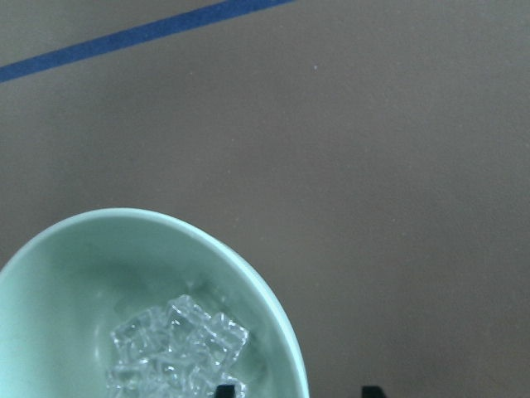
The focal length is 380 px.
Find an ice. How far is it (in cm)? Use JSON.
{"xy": [179, 351], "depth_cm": 18.2}
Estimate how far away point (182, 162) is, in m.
0.199
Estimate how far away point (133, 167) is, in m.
0.206
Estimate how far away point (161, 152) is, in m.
0.202
